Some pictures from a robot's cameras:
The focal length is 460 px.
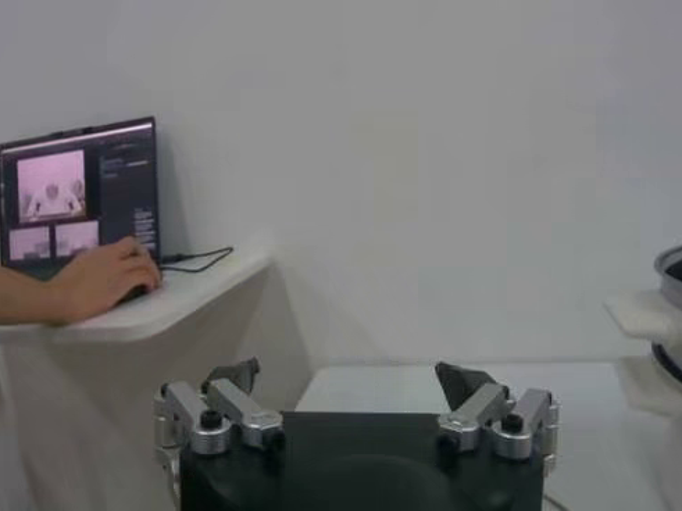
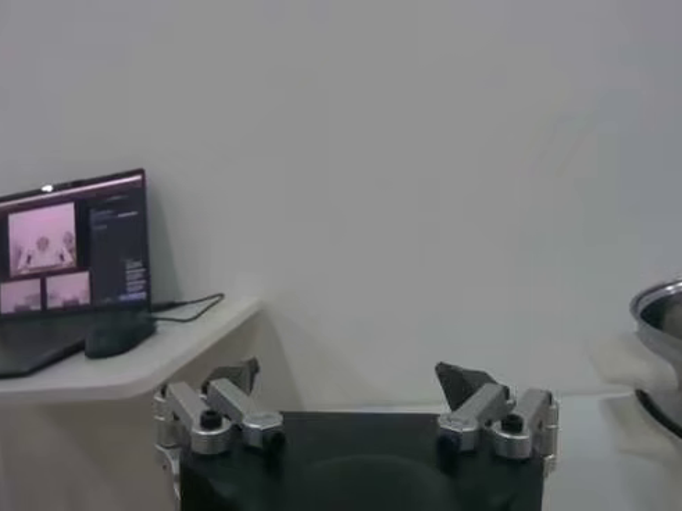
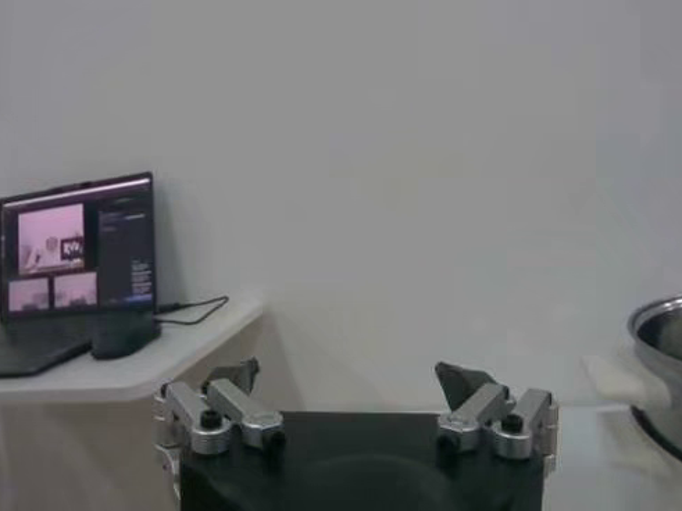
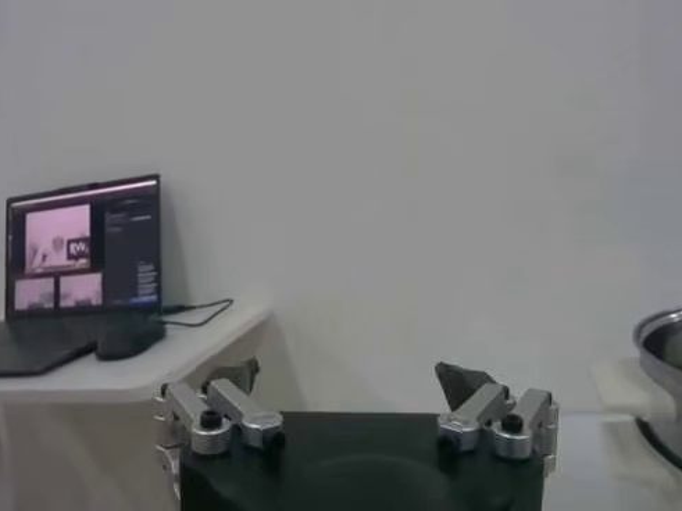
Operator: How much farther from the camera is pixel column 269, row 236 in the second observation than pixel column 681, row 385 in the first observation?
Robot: 444 mm
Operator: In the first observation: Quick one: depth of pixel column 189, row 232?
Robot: 823 mm
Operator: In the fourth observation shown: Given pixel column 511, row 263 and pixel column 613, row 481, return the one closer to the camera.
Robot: pixel column 613, row 481
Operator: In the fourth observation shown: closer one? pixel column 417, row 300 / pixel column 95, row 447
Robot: pixel column 417, row 300
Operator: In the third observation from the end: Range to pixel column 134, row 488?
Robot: 903 mm
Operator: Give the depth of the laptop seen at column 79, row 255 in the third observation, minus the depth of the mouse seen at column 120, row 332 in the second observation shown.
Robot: 250 mm
